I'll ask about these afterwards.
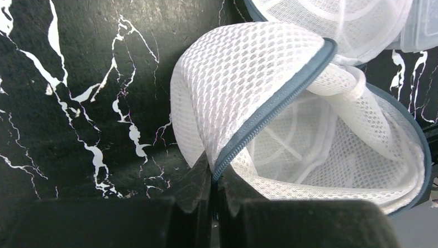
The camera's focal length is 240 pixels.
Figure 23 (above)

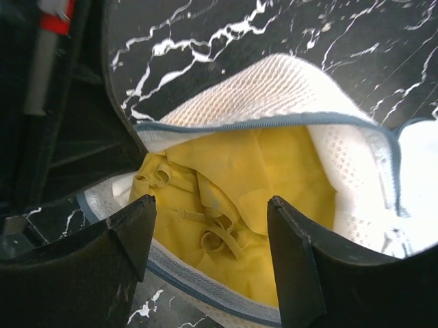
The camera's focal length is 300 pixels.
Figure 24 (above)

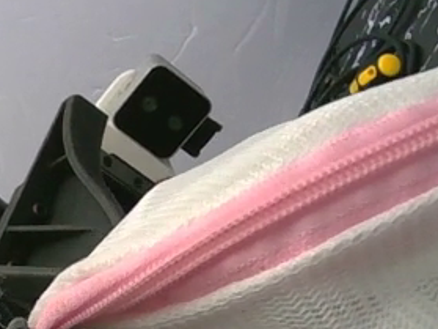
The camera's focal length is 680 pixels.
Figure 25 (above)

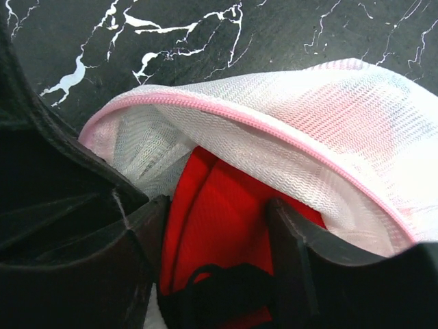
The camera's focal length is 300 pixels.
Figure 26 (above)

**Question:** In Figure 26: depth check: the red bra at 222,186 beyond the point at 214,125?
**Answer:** yes

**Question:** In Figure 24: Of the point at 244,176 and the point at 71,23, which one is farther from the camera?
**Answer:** point at 244,176

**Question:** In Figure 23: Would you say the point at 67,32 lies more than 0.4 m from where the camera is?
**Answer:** no

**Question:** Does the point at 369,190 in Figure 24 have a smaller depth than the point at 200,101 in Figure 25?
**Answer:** yes

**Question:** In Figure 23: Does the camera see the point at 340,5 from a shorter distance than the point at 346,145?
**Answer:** no

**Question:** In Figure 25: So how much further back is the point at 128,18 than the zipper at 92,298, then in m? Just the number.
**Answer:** 0.625

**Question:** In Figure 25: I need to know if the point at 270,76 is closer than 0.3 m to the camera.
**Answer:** no

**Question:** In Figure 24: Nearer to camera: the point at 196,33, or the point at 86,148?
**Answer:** point at 86,148

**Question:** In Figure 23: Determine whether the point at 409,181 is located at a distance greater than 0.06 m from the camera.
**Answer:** yes

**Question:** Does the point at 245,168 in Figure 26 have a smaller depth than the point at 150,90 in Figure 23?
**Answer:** yes

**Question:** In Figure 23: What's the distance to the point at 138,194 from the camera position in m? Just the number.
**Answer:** 0.211

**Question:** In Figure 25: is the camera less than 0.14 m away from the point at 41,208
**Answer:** no

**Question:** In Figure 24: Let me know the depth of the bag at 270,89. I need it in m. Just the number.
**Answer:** 0.177

